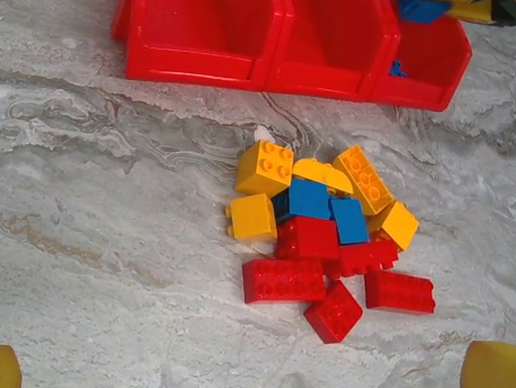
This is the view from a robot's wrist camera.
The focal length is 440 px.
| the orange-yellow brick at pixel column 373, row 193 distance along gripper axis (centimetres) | 31 |
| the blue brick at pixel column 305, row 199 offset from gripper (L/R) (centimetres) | right: 6 |
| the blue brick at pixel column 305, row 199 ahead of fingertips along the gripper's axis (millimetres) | 259 |
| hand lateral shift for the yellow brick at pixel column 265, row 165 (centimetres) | right: 2 |
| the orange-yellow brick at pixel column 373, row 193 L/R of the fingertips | right |
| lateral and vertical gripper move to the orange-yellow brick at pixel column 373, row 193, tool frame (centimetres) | right: 13, down: 10 |
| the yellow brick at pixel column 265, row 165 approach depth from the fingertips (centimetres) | 25 |
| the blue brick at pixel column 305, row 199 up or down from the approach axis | down |
